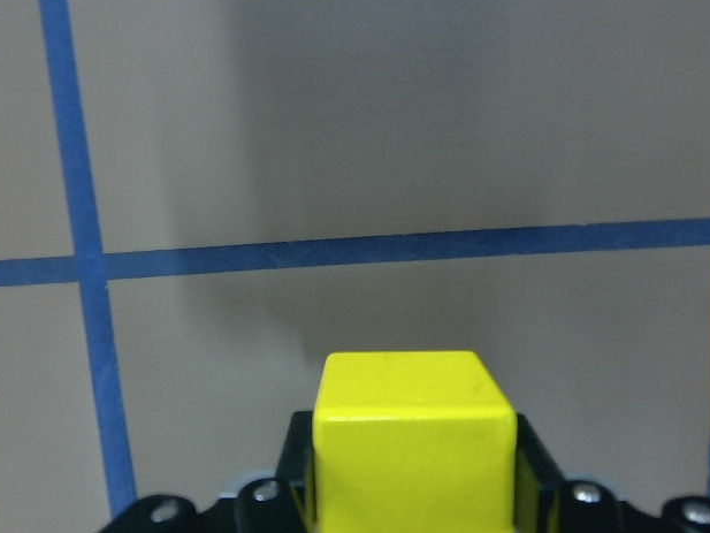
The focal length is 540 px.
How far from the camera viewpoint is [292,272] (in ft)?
0.692

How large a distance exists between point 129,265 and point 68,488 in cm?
10.1

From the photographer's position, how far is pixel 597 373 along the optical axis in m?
0.214

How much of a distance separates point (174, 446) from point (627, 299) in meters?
0.193

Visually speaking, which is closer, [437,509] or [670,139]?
[437,509]

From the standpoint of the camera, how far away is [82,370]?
0.718 feet

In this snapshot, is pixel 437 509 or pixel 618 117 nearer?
pixel 437 509

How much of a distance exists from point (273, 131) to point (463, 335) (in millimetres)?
108

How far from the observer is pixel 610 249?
0.675 feet

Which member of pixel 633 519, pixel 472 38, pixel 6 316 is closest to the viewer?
pixel 633 519

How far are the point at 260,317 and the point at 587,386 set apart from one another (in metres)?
0.134

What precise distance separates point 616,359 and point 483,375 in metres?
0.094

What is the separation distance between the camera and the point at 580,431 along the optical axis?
0.219 m

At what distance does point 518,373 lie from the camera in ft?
0.707

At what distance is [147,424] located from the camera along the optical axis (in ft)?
0.731

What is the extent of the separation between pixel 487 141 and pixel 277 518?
5.99 inches

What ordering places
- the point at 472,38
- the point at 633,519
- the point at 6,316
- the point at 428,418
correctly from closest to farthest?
the point at 633,519, the point at 428,418, the point at 472,38, the point at 6,316

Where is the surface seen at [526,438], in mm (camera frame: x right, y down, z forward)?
(42, 42, 132)

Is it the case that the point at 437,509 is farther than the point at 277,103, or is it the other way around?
the point at 277,103

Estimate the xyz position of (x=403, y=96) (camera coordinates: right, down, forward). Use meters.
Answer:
(0.018, -0.063, 0.199)

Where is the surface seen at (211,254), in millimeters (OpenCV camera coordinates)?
(-56, -4, 211)

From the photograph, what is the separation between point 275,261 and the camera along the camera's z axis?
0.690ft

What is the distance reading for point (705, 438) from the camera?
21.8cm
